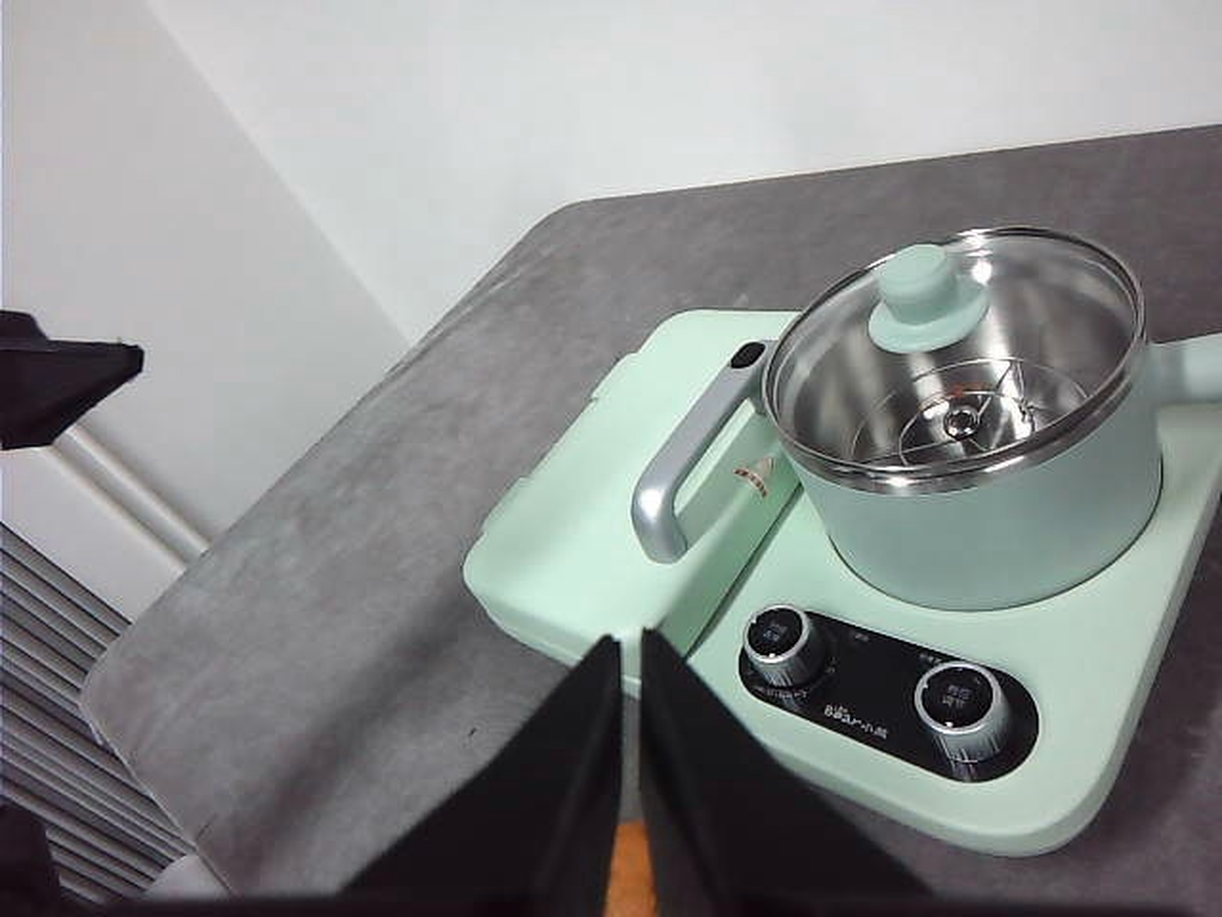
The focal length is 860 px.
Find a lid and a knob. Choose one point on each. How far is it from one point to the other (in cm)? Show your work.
Lid: pixel (969, 354), depth ≈ 35.2 cm
Knob: pixel (961, 702), depth ≈ 33.8 cm
Difference in the image plane ≈ 13.8 cm
Depth difference = 35.2 − 33.8 = 1.4 cm
Straight-line distance = √(difference in the image plane² + depth difference²) = √(13.8² + 1.4²) = 13.9 cm
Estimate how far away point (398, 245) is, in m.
1.44
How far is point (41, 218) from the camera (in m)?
1.18
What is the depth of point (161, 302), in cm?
130.4
